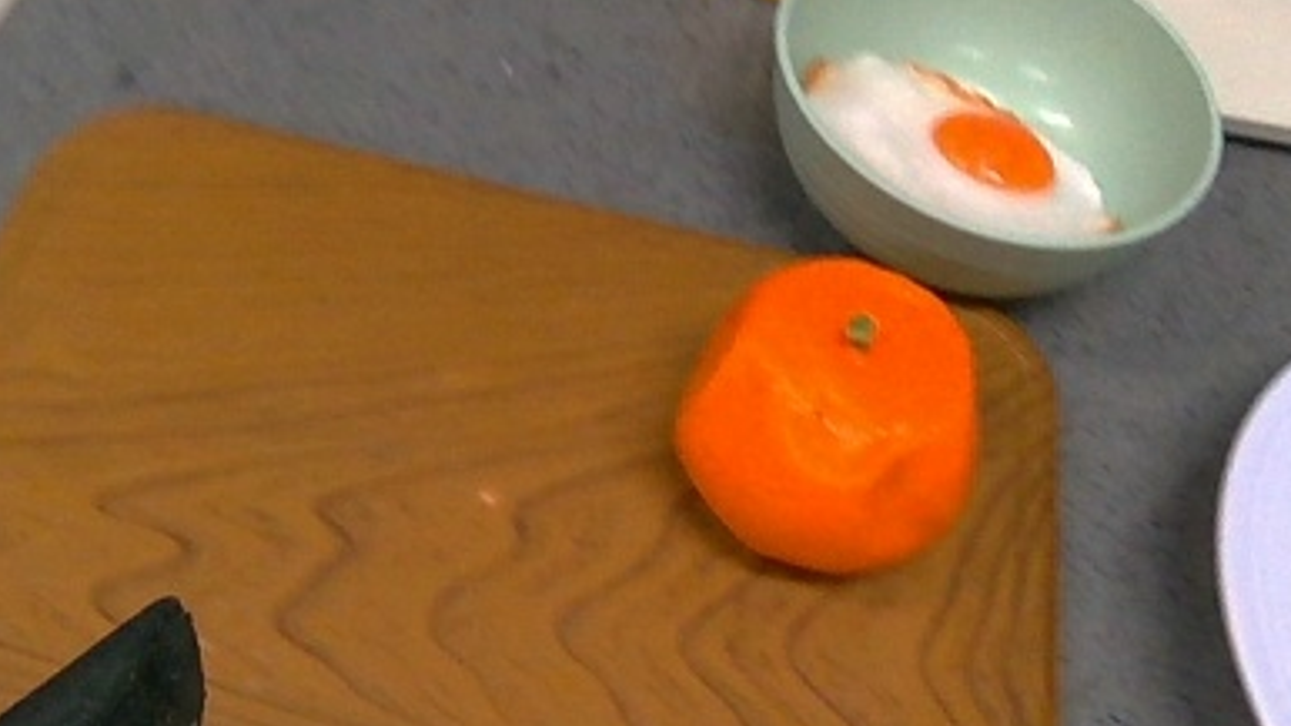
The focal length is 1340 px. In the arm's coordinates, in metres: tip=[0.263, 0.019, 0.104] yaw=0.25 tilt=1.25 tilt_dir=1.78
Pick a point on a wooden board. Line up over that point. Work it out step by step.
Wooden board: at (322, 560)
Spot straight below the gripper: below the picture
Error right in the picture ≈ -0.058 m
Error up in the picture ≈ 0.132 m
Picture right, in the arm's axes = (cos(yaw), sin(yaw)) = (cos(0.25), sin(0.25)) = (0.969, 0.247)
Picture up, in the arm's axes = (-sin(yaw), cos(yaw)) = (-0.247, 0.969)
Move = error right × picture right + error up × picture up = -0.058 × (0.969, 0.247) + 0.132 × (-0.247, 0.969) = (-0.089, 0.114) m
Target = tip + move = (0.263, 0.019) + (-0.089, 0.114) = (0.174, 0.133) m
Length of the move = √((-0.089)² + 0.114²) = 0.145 m
Lined up before moving (within 0.02 m)? 0.145 ≥ 0.02, so no
